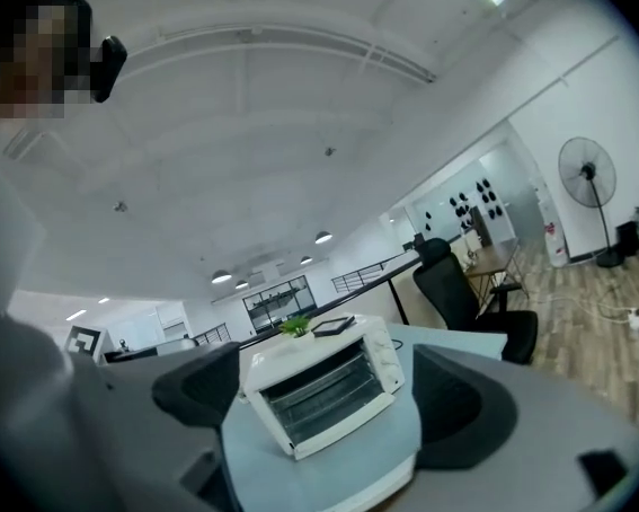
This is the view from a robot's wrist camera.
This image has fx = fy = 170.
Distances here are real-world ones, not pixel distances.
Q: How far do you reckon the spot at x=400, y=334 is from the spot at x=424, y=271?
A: 45.3 cm
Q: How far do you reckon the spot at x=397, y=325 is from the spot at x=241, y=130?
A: 301.2 cm
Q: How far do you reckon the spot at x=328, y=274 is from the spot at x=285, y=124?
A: 580.1 cm
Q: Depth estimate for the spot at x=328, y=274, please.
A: 725.0 cm
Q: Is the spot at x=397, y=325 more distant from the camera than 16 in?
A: Yes
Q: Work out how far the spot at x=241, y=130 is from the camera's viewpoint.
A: 207.4 cm
